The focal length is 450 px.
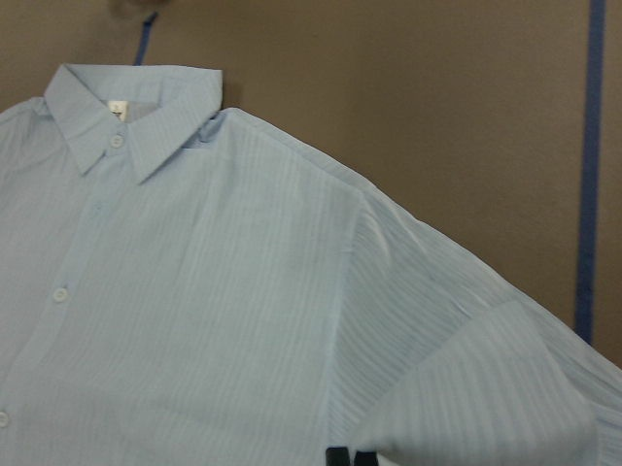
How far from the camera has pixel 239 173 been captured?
14.95 inches

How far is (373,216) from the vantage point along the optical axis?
33.3 cm

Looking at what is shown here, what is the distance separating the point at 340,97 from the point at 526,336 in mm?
235

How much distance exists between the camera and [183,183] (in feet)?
1.29

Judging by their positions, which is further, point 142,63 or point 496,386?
point 142,63

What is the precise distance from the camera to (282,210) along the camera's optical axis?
0.36 meters

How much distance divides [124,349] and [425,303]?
23.9 centimetres

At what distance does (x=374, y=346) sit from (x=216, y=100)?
258mm

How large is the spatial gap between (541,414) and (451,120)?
216 millimetres

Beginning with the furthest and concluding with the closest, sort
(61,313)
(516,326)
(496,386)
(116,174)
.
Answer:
1. (116,174)
2. (61,313)
3. (516,326)
4. (496,386)

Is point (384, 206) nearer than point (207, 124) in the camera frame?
Yes

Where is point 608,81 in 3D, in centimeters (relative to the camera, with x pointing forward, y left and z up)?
(31.0, -20.6, 10.5)

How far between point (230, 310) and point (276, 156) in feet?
0.43

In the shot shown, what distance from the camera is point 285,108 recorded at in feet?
1.26

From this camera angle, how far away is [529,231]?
29.8 centimetres

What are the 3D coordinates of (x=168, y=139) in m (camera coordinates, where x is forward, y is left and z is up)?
(0.413, 0.132, 0.085)

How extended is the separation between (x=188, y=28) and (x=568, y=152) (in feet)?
1.19

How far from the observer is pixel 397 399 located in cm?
18.4

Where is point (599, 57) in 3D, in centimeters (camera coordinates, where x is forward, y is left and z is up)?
(31.6, -20.3, 12.3)

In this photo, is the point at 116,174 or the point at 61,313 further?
the point at 116,174

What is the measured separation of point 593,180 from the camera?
295mm

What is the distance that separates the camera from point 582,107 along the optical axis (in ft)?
1.02

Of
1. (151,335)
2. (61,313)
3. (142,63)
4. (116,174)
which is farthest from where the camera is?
(142,63)
